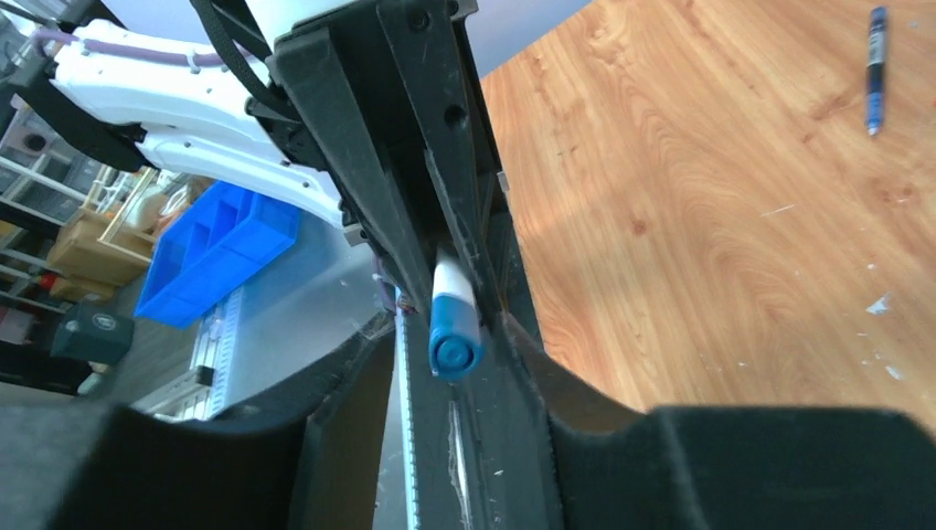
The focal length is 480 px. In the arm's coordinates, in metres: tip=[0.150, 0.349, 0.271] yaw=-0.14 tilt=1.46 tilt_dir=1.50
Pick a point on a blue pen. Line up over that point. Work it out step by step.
Blue pen: pixel (872, 61)
Where the gripper would land: (665, 457)
Gap right in the picture ~ 0.215 m
Gap up in the picture ~ 0.260 m
Picture right, in the arm's axes = (cos(yaw), sin(yaw)) = (cos(-0.14), sin(-0.14)) = (0.990, -0.140)
Picture up, in the arm's axes = (-sin(yaw), cos(yaw)) = (0.140, 0.990)
Move = gap right * picture right + gap up * picture up = 0.215 * (0.990, -0.140) + 0.260 * (0.140, 0.990) = (0.249, 0.227) m
New position = tip + move = (0.150, 0.349) + (0.249, 0.227) = (0.399, 0.576) m
Distance to move = sqrt(0.249**2 + 0.227**2) = 0.337 m
Lined up before moving (within 0.02 m)? 0.337 >= 0.02, so no
